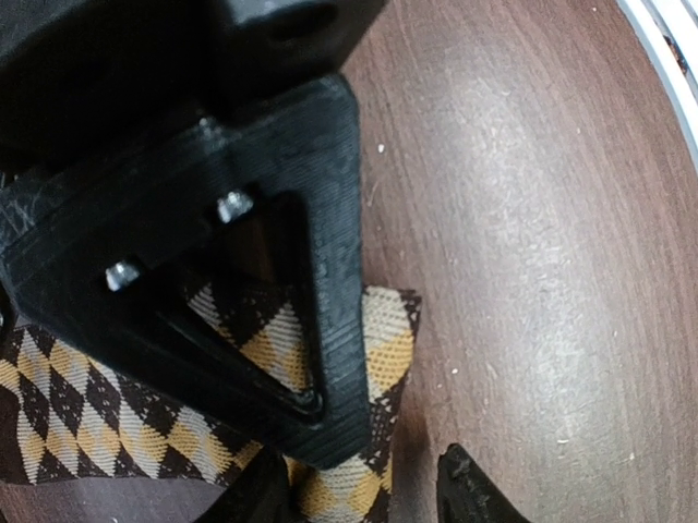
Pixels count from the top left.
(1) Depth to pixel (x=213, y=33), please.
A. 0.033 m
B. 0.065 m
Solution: A. 0.033 m
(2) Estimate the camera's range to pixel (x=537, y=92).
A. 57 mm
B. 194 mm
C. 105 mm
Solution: C. 105 mm
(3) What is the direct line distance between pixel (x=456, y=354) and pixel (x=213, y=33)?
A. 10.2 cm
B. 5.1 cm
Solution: A. 10.2 cm
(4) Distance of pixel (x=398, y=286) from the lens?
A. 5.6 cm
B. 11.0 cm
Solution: B. 11.0 cm
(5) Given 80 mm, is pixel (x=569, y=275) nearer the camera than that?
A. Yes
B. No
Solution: B. No
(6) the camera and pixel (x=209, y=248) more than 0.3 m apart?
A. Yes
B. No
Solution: B. No
